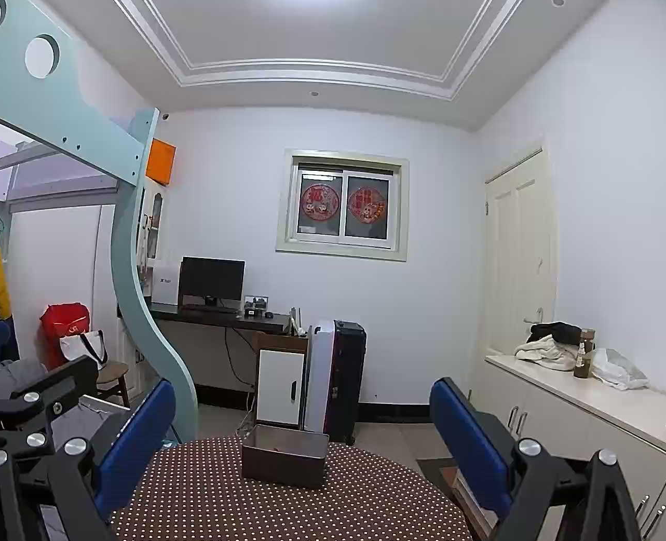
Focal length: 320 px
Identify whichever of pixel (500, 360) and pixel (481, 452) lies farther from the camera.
pixel (500, 360)

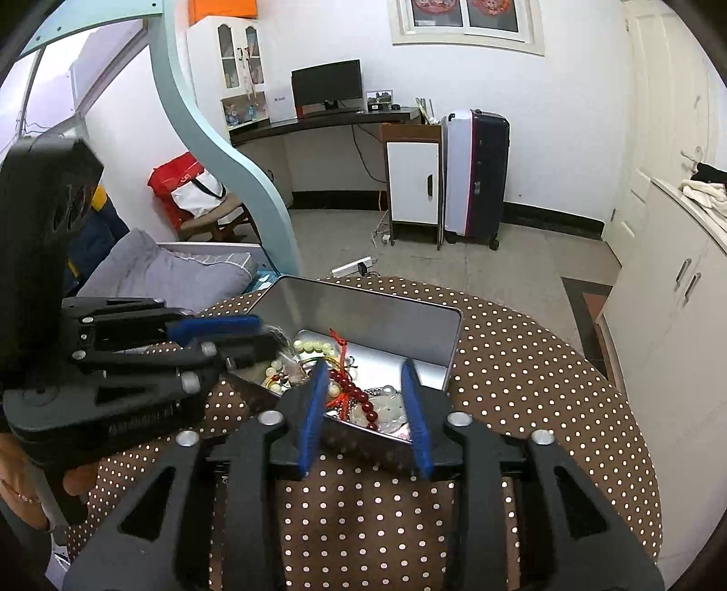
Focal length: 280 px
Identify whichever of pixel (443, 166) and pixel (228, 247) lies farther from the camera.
pixel (443, 166)

